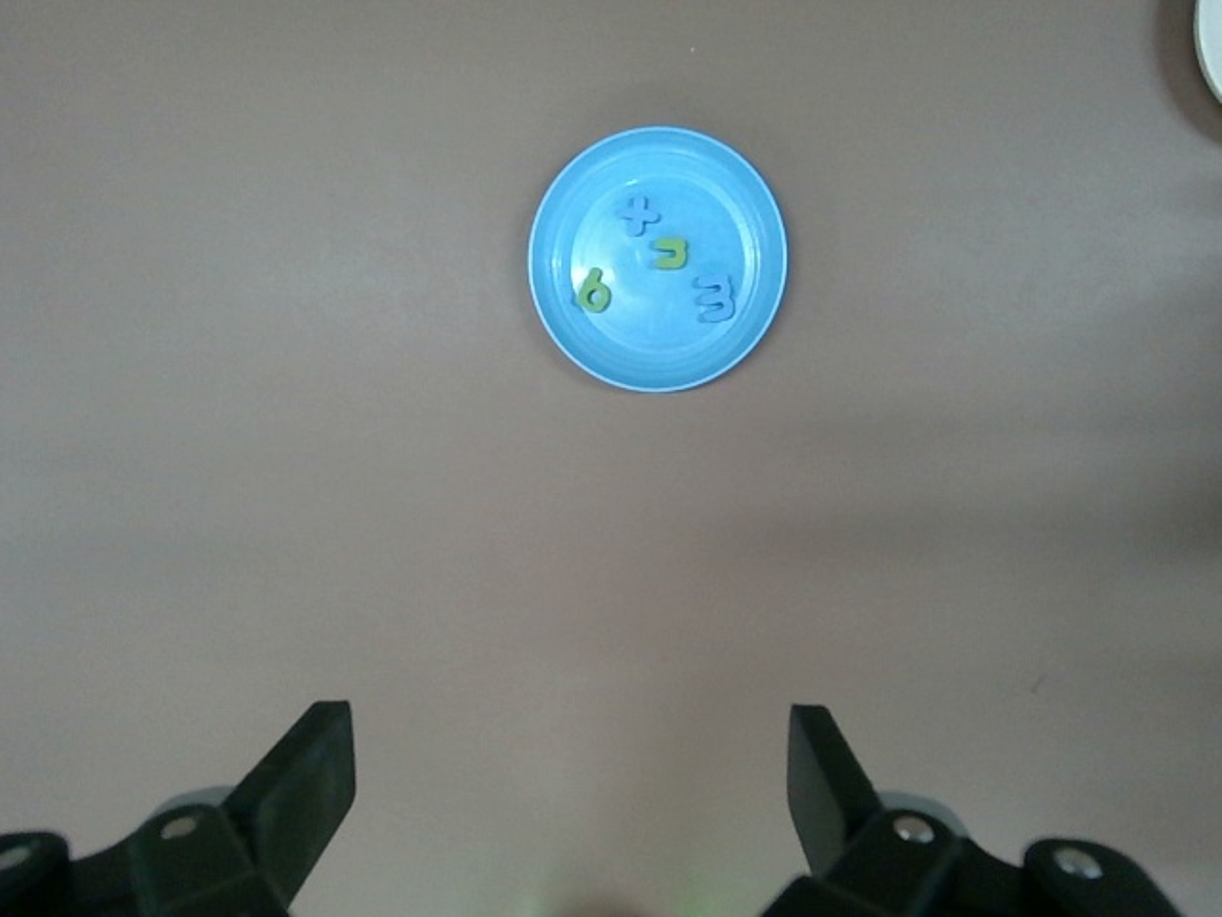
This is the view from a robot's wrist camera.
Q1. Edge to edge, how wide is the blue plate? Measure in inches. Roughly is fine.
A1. 8 in

